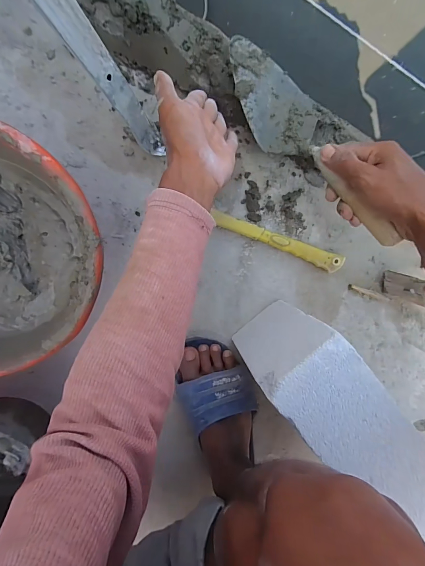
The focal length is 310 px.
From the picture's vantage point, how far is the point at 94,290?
32.0 cm

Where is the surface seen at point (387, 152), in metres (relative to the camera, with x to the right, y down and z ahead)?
(0.178, -0.132, 0.311)

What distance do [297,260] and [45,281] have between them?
0.359 m

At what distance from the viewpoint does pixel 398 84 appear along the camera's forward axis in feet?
6.926

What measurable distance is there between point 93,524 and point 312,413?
0.220 metres

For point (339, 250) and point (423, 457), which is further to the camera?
point (339, 250)

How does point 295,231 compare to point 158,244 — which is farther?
point 295,231

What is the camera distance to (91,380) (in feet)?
0.768

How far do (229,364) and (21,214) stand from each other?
0.347 m

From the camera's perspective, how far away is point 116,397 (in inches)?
9.20

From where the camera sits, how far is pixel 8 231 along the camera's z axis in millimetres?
349

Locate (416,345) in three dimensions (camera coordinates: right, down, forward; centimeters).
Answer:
(35.9, 11.1, 54.0)

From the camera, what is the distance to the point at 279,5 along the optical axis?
74.28 inches

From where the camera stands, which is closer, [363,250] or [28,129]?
[28,129]

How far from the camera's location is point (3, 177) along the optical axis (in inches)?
13.35

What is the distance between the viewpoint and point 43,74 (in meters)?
0.413

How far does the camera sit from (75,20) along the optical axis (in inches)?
10.25

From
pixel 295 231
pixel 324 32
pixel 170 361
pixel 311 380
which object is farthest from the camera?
pixel 324 32

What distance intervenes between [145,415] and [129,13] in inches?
18.14

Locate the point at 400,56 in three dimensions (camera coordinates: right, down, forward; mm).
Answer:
(1131, -1362, 1843)

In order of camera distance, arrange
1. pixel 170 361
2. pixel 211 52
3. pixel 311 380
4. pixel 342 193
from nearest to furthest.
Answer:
pixel 170 361
pixel 311 380
pixel 342 193
pixel 211 52

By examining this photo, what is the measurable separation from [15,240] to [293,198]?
14.95 inches

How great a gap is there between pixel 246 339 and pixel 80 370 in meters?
0.260
